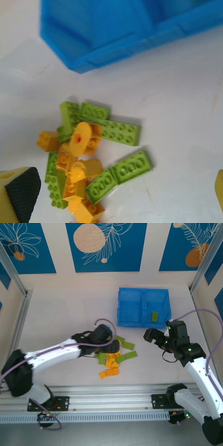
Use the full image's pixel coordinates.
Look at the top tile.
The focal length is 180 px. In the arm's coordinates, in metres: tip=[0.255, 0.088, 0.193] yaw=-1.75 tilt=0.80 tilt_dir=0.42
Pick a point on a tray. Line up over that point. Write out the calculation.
Tray: pixel (106, 28)
Going straight down, the gripper lands at: (193, 156)
Offset right in the picture ≈ -0.149 m
Offset up in the picture ≈ 0.238 m
Picture right, in the arm's axes = (cos(yaw), sin(yaw)) = (cos(-1.75), sin(-1.75)) = (-0.178, -0.984)
Picture up, in the arm's axes = (-sin(yaw), cos(yaw)) = (0.984, -0.178)
Move = offset right * picture right + offset up * picture up = -0.149 * (-0.178, -0.984) + 0.238 * (0.984, -0.178) = (0.261, 0.104) m
New position = tip + move = (0.255, 0.088) + (0.261, 0.104) = (0.516, 0.192) m
Distance to move = sqrt(0.261^2 + 0.104^2) = 0.281 m
Lined up before the move (within 0.02 m)? 0.281 >= 0.02, so no
